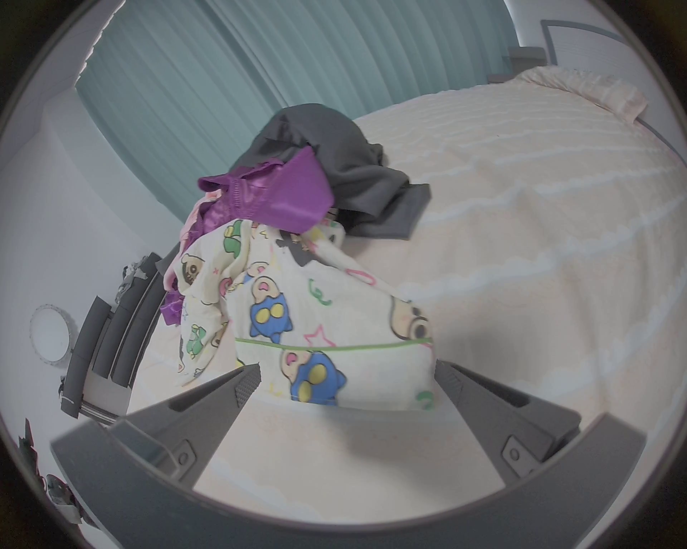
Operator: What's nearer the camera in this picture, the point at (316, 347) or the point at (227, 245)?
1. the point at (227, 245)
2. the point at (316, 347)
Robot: 2.
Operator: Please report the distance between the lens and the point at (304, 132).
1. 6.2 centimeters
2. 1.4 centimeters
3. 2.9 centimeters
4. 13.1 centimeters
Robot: 4.
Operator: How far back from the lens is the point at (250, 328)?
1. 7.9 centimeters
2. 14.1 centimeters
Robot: 2.
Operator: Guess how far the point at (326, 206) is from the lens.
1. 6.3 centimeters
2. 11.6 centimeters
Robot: 2.
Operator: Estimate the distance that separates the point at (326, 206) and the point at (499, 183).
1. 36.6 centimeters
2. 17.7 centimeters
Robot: 2.
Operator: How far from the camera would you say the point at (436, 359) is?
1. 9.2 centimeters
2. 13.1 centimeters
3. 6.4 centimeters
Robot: 1.
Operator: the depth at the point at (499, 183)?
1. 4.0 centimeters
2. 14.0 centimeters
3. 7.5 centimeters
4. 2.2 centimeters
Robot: 2.
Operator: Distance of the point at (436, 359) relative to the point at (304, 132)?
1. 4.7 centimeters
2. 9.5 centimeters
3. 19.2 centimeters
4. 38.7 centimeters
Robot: 3.
